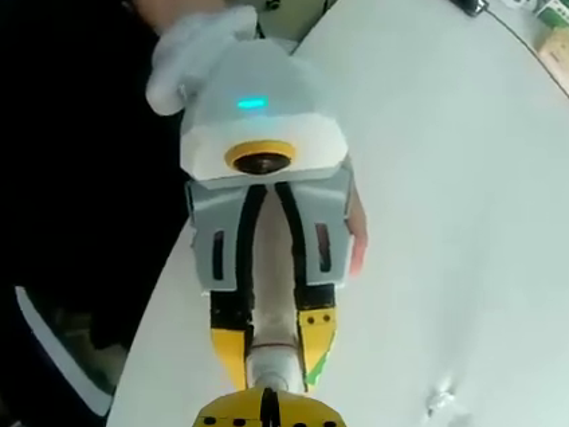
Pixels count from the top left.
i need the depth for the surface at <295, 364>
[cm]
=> 13.0 cm
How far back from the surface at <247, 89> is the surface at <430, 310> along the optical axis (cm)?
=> 12.8 cm
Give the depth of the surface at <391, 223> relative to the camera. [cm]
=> 22.8 cm
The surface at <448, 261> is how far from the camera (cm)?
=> 22.3 cm
